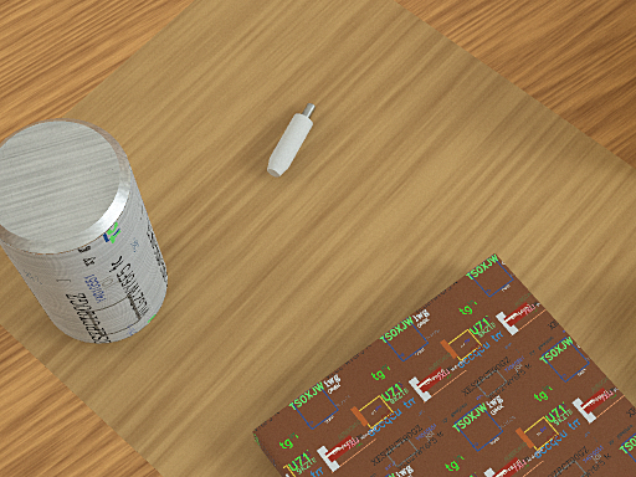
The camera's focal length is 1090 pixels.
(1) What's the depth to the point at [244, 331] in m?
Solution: 0.565
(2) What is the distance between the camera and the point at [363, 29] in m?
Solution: 0.643
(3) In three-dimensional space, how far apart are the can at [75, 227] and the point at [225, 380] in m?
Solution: 0.136
